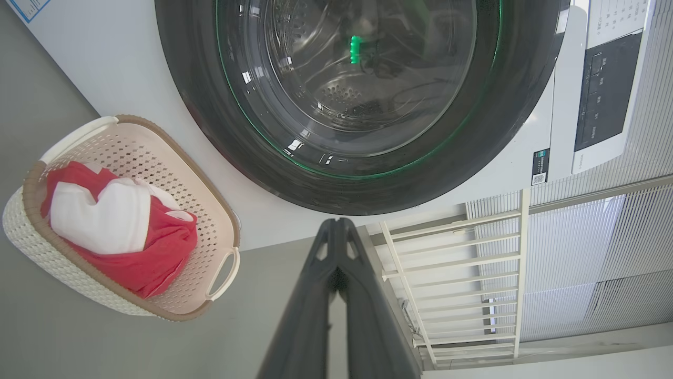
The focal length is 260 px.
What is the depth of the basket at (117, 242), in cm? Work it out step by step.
Actual size ~ 22.9 cm
Endpoints: (79, 292), (186, 155)
Size in pixels = sqrt((186 - 79)**2 + (292 - 155)**2) = 174 px
Distance from the camera = focal length * actual size / size in pixels = 260 * 22.9 / 174 = 34.2 cm
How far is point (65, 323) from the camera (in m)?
0.313
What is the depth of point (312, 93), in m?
0.395
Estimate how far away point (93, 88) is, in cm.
37.9
